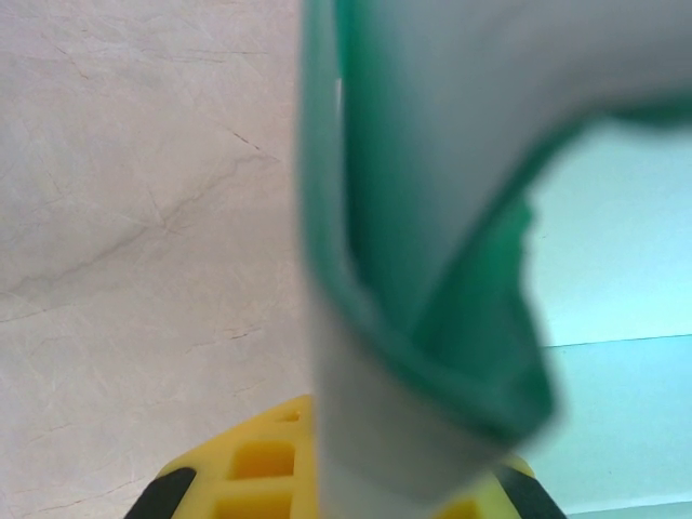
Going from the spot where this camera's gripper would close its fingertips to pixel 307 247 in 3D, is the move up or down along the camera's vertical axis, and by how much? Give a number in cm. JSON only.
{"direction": "up", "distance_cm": 4.3}

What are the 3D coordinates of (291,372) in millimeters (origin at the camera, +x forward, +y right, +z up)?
(227, -26, -60)

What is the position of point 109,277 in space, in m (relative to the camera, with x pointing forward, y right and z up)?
(0.217, -0.119, -0.008)

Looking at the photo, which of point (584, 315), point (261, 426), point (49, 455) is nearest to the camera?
point (261, 426)

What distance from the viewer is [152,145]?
0.779ft

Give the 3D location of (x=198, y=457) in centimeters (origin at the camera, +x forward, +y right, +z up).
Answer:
(6.5, -2.2, -3.0)

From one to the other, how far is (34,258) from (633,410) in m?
0.270

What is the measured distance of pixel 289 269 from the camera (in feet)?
0.786

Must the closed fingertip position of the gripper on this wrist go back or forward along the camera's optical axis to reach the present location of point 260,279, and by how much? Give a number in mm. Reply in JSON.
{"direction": "forward", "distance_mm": 142}

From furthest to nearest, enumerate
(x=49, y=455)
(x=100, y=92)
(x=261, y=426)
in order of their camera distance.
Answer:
(x=100, y=92), (x=49, y=455), (x=261, y=426)

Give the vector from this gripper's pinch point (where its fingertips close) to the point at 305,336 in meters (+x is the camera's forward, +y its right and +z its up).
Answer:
(0.140, -0.020, -0.006)

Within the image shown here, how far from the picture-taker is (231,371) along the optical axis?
0.221 m

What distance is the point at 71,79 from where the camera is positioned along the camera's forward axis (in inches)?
9.26

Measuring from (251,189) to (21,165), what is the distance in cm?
11.9

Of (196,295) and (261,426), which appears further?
(196,295)

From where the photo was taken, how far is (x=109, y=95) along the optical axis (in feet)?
0.781

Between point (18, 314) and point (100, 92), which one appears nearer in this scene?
point (18, 314)

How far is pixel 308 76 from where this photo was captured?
269 mm

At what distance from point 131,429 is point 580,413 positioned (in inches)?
7.72

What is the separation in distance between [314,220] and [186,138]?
0.285 feet

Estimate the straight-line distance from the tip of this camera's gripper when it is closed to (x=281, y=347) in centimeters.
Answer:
14.1

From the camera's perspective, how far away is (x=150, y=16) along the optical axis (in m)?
0.254

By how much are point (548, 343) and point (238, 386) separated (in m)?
0.149

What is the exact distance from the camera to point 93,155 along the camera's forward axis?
0.751 feet

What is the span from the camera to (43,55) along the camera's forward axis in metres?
0.235

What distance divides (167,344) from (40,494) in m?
0.083
